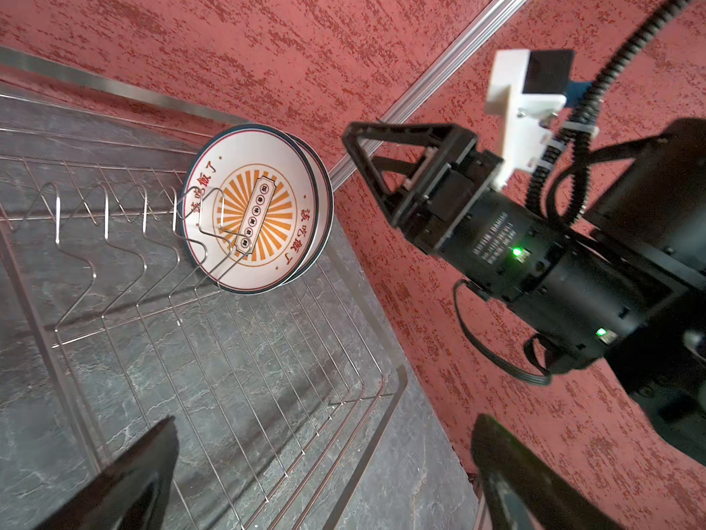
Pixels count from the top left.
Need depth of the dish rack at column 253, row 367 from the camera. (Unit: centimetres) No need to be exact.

About 35 cm from the camera.

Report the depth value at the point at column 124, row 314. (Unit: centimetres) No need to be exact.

Roughly 27 cm from the viewpoint.

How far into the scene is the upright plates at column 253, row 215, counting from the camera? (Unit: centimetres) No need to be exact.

I'd estimate 34 cm.

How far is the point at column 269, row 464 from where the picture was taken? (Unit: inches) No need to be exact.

Estimated at 12 in.

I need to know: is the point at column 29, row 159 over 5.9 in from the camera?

yes

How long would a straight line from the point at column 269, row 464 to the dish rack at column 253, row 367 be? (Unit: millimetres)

Best guess: 98 mm.

